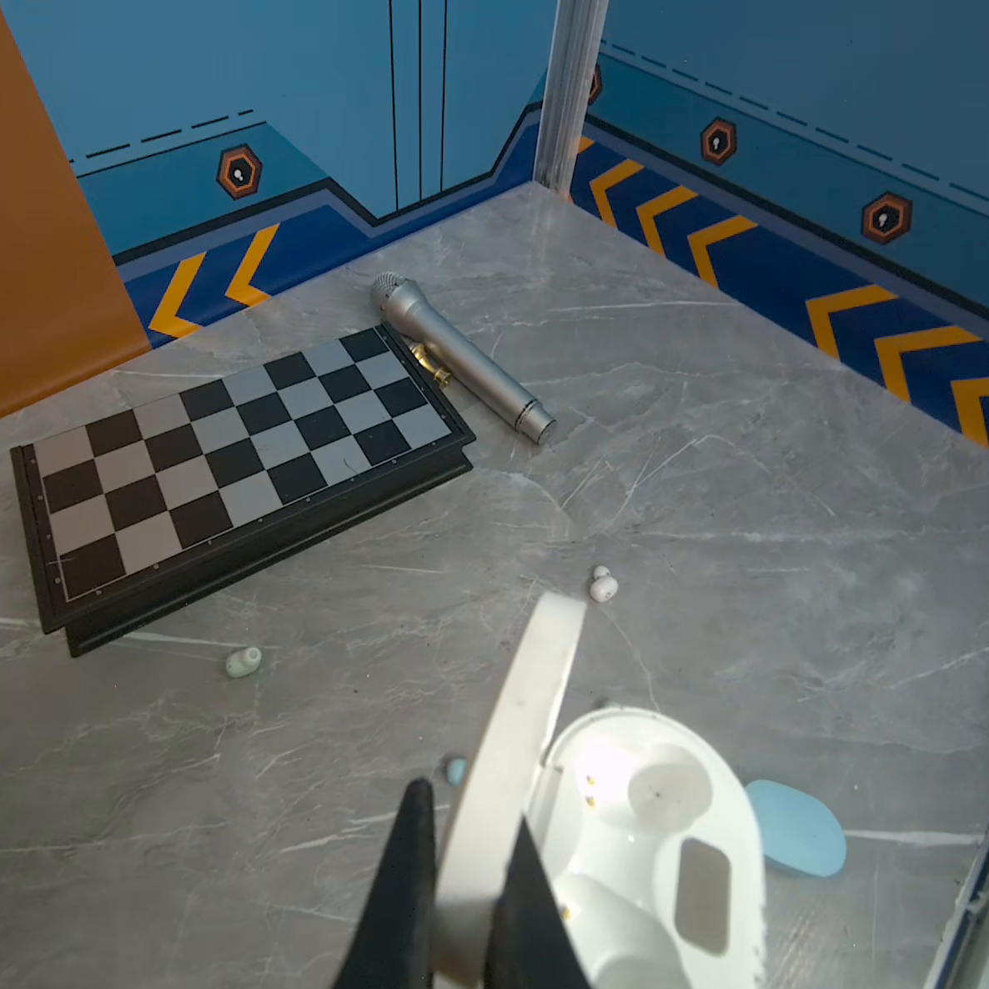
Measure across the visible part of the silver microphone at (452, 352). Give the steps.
Actual span ≈ 23.2 cm
Edges: (375, 279), (545, 441)
Span in the image = sqrt((545 - 375)^2 + (441 - 279)^2) = 235 px
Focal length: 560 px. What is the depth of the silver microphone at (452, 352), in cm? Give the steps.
Depth = focal length * actual span / span in the image = 560 * 23.2 / 235 = 55.3 cm
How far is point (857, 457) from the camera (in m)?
0.522
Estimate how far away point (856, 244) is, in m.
0.597
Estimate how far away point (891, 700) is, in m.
0.393
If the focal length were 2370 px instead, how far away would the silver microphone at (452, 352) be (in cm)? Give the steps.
Depth = focal length * actual span / span in the image = 2370 * 23.2 / 235 = 234.0 cm
